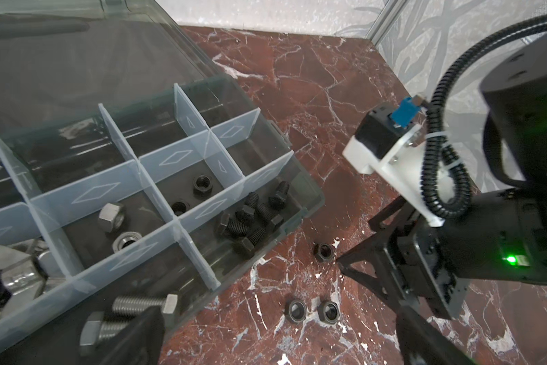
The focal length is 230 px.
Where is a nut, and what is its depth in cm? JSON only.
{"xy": [113, 212], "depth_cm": 20.4}
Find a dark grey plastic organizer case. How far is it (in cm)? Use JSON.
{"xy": [161, 153], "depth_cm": 21.6}
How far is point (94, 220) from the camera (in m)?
0.22
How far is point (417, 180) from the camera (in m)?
0.16
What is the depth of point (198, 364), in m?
0.20
